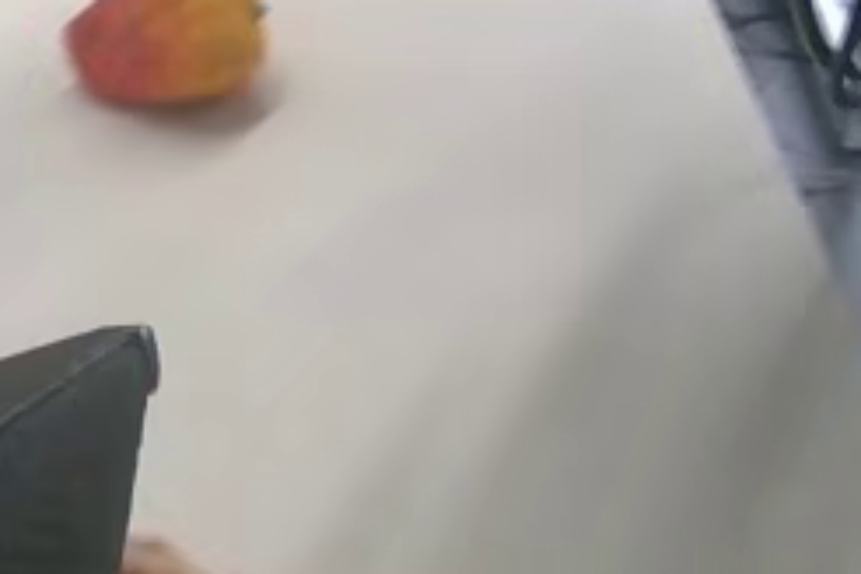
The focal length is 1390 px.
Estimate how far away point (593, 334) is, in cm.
39.3
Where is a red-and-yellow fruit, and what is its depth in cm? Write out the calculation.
Location: (176, 33)
Edges: (74, 68), (259, 6)
Size in the image = sqrt((259 - 74)^2 + (68 - 6)^2) = 195 px
Physical size ≈ 6.8 cm
Depth = focal length * physical size / size in the image = 1390 * 6.8 / 195 = 48.5 cm
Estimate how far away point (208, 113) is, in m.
0.47
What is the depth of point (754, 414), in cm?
37.2
